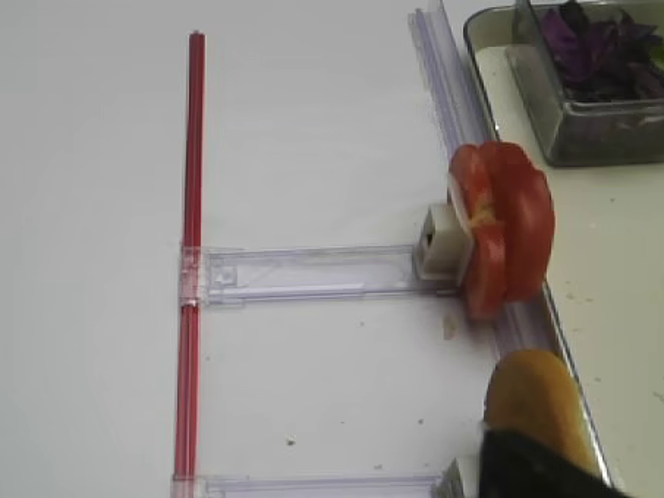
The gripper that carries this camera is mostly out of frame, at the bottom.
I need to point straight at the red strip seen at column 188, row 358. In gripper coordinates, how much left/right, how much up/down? 1.7 centimetres left / 7.0 centimetres down
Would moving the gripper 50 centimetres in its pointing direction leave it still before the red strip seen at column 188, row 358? no
